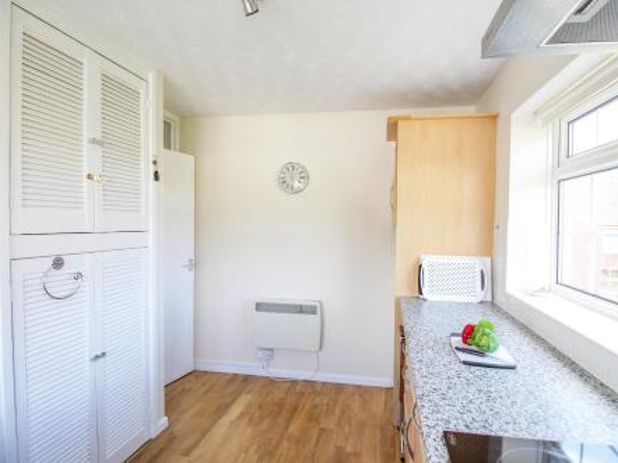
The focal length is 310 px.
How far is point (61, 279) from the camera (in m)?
1.379
